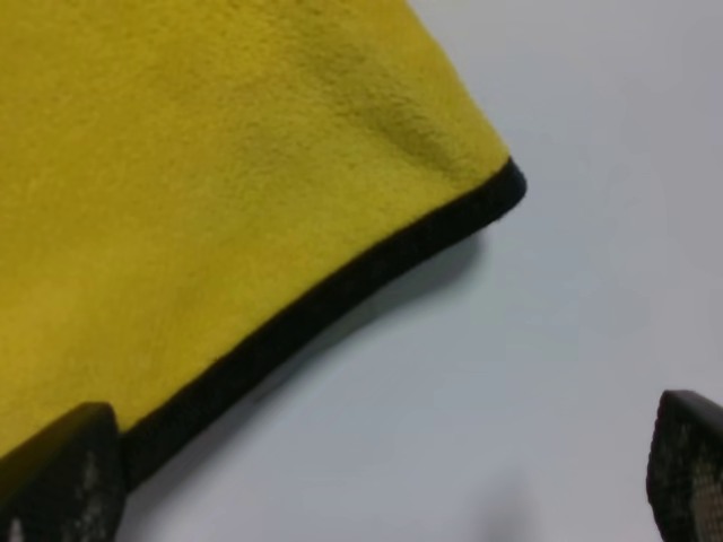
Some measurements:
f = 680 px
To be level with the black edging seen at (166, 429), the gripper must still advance 2.0 centimetres.
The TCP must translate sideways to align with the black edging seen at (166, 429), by 4.4 centimetres to the left.
